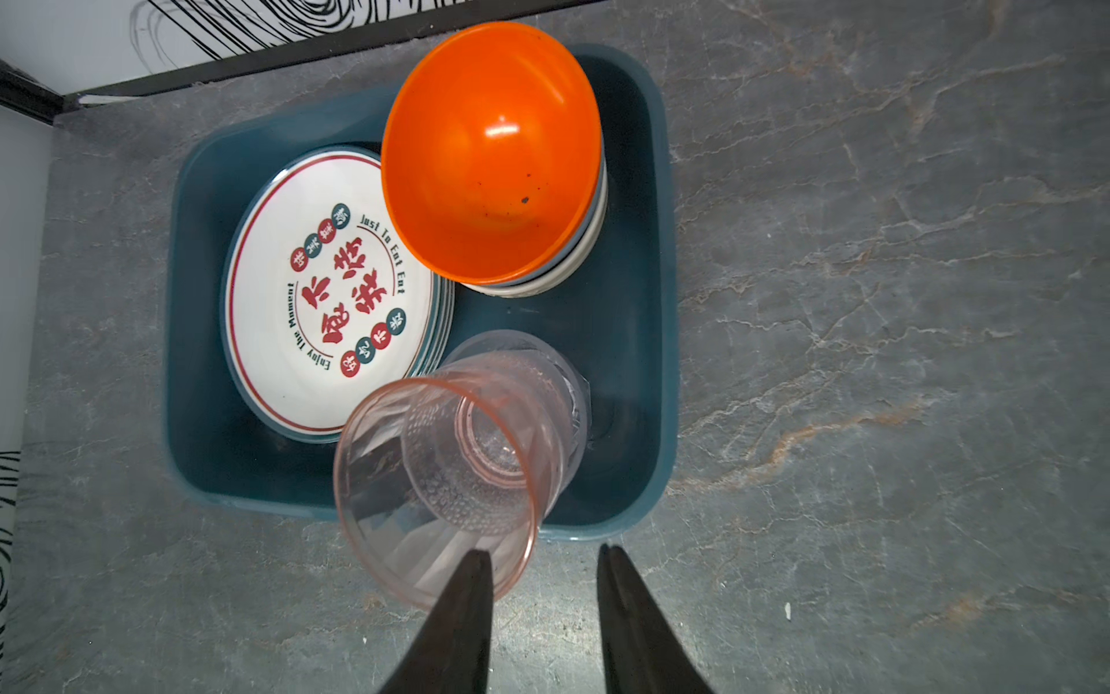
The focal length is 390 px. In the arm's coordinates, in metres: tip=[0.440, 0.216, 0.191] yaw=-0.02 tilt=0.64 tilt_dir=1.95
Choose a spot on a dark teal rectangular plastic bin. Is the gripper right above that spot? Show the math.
Dark teal rectangular plastic bin: at (607, 316)
Where the gripper would land: (611, 453)
Error right in the picture ≈ 0.000 m
Error up in the picture ≈ 0.087 m
Picture right, in the arm's axes = (cos(yaw), sin(yaw)) = (cos(-0.02), sin(-0.02)) = (1.000, -0.020)
Picture up, in the arm's axes = (-sin(yaw), cos(yaw)) = (0.020, 1.000)
Move = error right × picture right + error up × picture up = 0.000 × (1.000, -0.020) + 0.087 × (0.020, 1.000) = (0.002, 0.087) m
Target = tip + move = (0.440, 0.216) + (0.002, 0.087) = (0.442, 0.303) m
Distance to move = √(0.002² + 0.087²) = 0.087 m
Lined up (within 0.02 m)? 0.087 ≥ 0.02, so no
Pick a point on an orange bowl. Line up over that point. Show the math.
Orange bowl: at (491, 143)
Where the gripper would land: (611, 453)
Error right in the picture ≈ -0.050 m
Error up in the picture ≈ 0.164 m
Picture right, in the arm's axes = (cos(yaw), sin(yaw)) = (cos(-0.02), sin(-0.02)) = (1.000, -0.020)
Picture up, in the arm's axes = (-sin(yaw), cos(yaw)) = (0.020, 1.000)
Move = error right × picture right + error up × picture up = -0.050 × (1.000, -0.020) + 0.164 × (0.020, 1.000) = (-0.047, 0.165) m
Target = tip + move = (0.440, 0.216) + (-0.047, 0.165) = (0.393, 0.381) m
Distance to move = √((-0.047)² + 0.165²) = 0.172 m
Lined up to begin with (within 0.02 m)? 0.172 ≥ 0.02, so no
